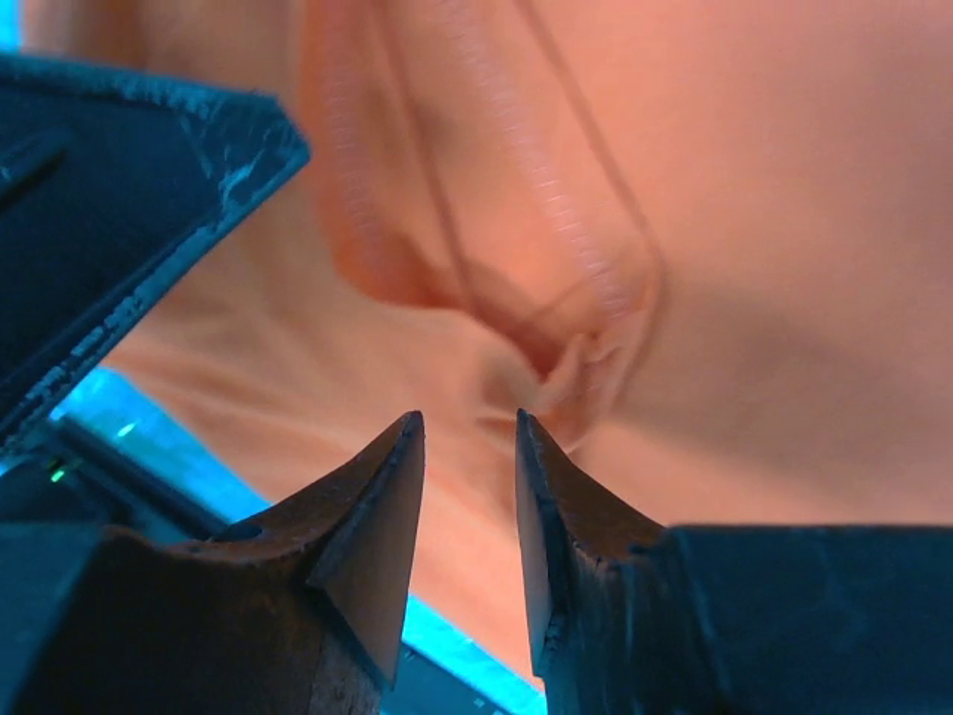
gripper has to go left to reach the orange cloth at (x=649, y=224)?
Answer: No.
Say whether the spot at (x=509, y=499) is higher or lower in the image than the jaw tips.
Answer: Lower.
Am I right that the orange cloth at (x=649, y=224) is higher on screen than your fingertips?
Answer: Yes.
